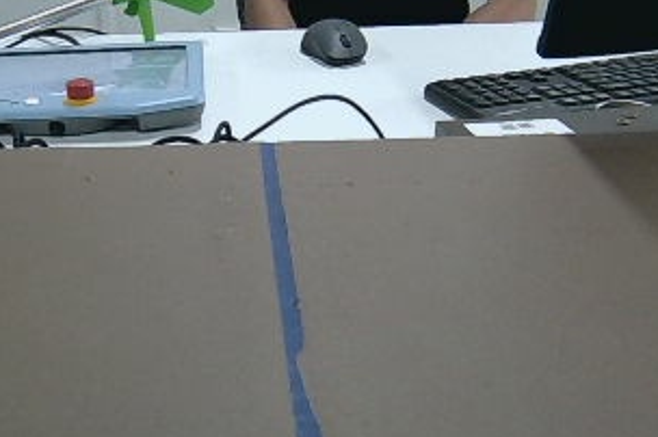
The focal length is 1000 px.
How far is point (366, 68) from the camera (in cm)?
117.8
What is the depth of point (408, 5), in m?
1.684
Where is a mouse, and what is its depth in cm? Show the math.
Location: (334, 42)
Endpoints: (301, 42), (364, 42)
Apparent size = 364 - 301 = 63 px
Actual size ≈ 7.8 cm
Distance from the camera = focal length · actual size / apparent size = 1000 · 7.8 / 63 = 123.8 cm
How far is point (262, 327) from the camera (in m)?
0.483
